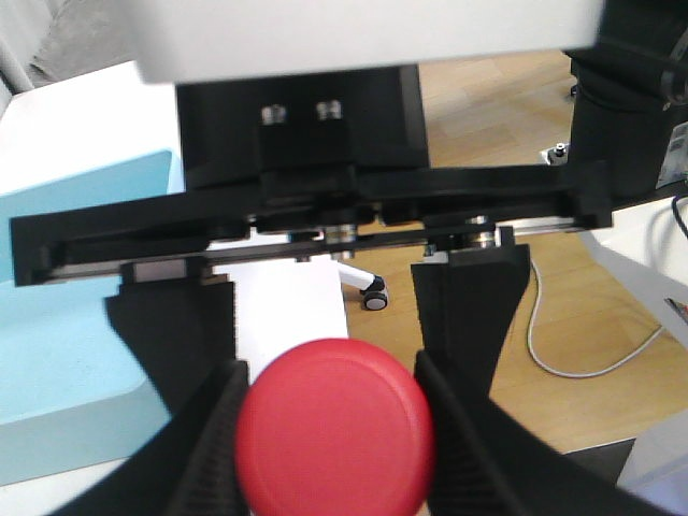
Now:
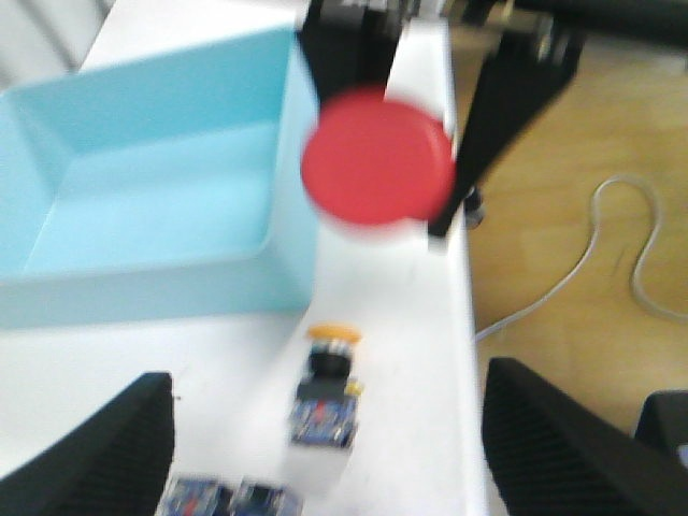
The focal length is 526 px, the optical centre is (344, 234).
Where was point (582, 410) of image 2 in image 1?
on the gripper
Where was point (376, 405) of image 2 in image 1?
out of view
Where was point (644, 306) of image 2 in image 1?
[540, 370]
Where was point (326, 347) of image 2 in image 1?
hidden
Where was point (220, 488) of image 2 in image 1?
out of view
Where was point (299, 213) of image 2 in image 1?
hidden
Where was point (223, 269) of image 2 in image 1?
[98, 408]
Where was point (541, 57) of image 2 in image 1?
moved
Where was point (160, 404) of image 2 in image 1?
on the gripper
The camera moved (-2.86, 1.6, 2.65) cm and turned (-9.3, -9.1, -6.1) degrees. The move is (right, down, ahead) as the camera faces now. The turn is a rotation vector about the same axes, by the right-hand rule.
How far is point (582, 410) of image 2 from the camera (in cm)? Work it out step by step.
In image 1: it moves with the camera, so can't triangulate
Estimated depth ≈ 8.4 cm
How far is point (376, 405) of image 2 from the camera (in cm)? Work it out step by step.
In image 1: out of view, so can't triangulate
Estimated depth ≈ 34.7 cm
